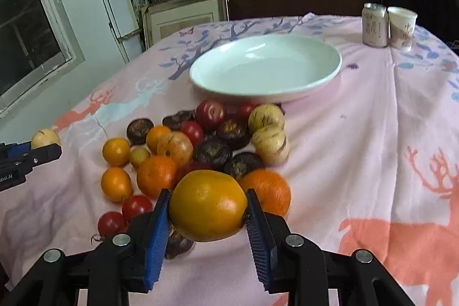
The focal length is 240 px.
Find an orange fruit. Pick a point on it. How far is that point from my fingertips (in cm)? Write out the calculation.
Where the fingertips would meet: at (211, 201), depth ~ 12.9 cm
Orange fruit: at (208, 204), depth ~ 10.1 cm
Forward = object depth - fingertip depth = 10.1 - 12.9 = -2.8 cm
Right of the fingertips ~ -0.2 cm
Down from the fingertips ~ -0.6 cm
Straight-line distance = sqrt(forward**2 + right**2 + down**2) = sqrt((-2.8)**2 + (-0.2)**2 + (-0.6)**2) = 2.9 cm
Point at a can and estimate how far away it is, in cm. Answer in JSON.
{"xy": [375, 25], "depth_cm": 37.2}
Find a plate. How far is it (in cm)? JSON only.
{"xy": [266, 67], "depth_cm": 40.7}
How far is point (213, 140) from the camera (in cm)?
26.3
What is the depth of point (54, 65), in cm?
119.1
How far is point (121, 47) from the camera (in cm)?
149.3
